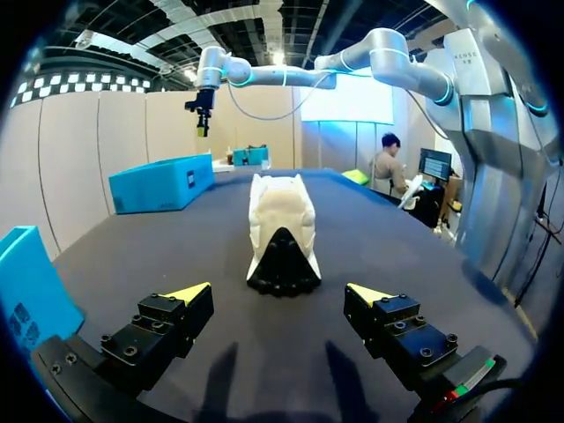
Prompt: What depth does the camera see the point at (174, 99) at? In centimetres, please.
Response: 197.9 centimetres

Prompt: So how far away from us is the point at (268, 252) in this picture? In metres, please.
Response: 0.190 metres

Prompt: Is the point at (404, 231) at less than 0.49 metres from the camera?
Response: Yes

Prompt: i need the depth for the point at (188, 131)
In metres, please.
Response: 2.340 metres

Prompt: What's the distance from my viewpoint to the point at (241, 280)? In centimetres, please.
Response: 23.3 centimetres

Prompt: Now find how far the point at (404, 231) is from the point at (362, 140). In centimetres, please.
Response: 212.6 centimetres

